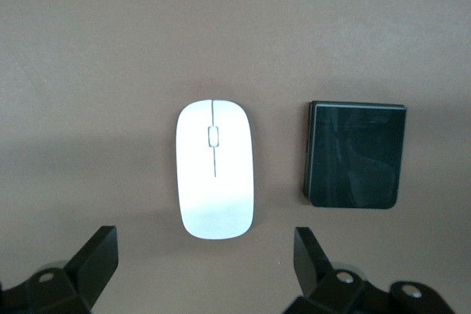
Query: Give the two-axis move, ignoring depth, that centers the gripper on the mouse @ [215, 168]. Answer in a sentence. Answer null if you can't see it.
Result: Lining the jaws up with the mouse @ [215, 168] requires a translation of 0.004 meters right and 0.031 meters up.
